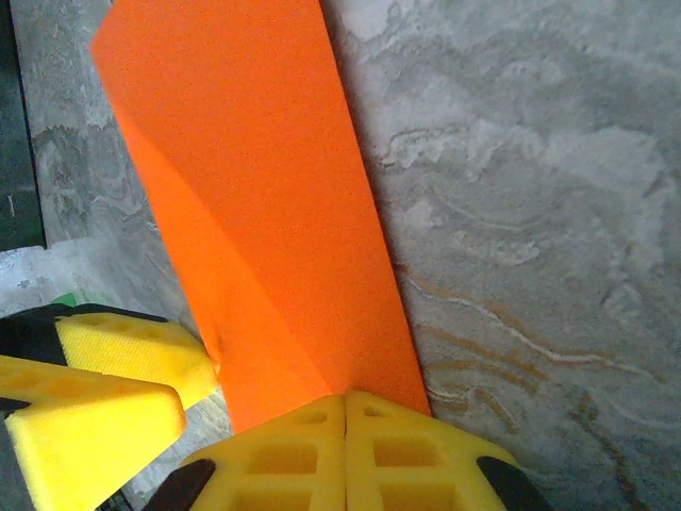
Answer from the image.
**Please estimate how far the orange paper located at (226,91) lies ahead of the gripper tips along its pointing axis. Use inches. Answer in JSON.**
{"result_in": 1.6}

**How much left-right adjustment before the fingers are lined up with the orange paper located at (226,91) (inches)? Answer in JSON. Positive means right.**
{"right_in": -1.2}

